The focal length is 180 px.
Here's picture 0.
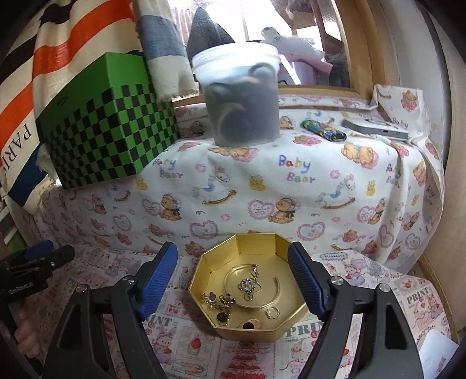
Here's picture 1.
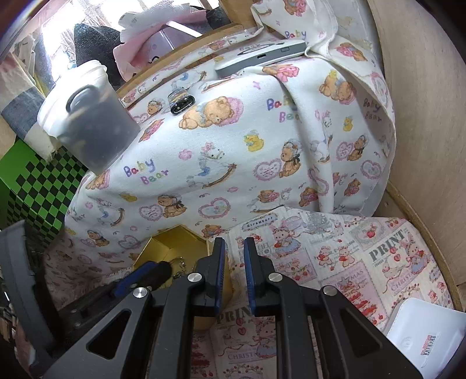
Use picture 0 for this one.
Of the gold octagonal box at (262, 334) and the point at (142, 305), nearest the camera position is the point at (142, 305).
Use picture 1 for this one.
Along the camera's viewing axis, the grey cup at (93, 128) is 0.122 m out.
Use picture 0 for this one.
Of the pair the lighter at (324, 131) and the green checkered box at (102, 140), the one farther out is the lighter.
